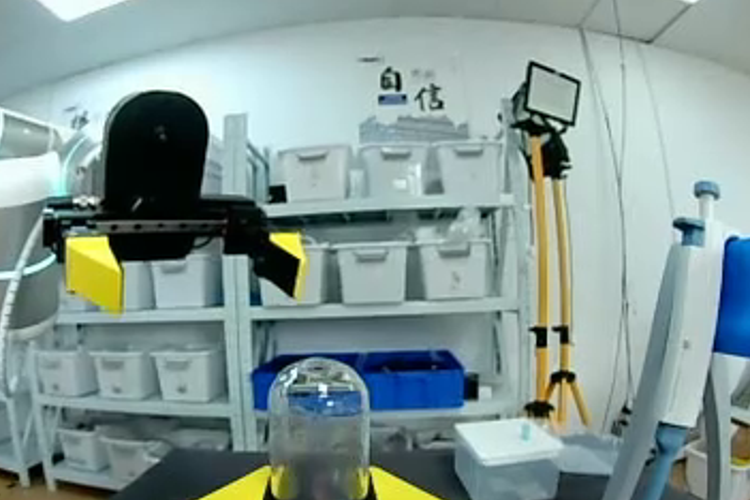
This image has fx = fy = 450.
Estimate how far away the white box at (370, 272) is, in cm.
170.9
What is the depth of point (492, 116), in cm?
220.4
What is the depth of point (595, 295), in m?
2.156
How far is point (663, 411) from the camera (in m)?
0.192
